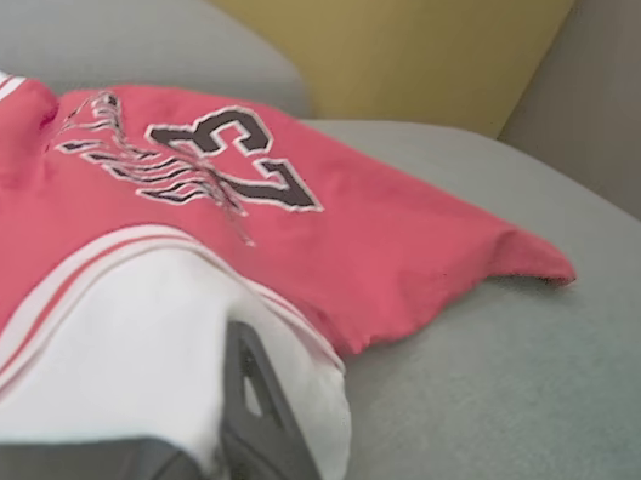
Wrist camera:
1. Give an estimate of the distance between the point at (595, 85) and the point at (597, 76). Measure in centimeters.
Straight line: 1.1 cm.
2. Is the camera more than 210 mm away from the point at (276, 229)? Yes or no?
yes
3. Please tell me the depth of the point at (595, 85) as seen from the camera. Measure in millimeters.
Close to 908 mm.
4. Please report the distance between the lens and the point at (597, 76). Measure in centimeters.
That's 90.5 cm.
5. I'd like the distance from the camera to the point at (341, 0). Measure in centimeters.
Approximately 80.3 cm.
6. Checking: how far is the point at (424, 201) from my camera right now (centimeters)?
Its depth is about 38.0 cm.
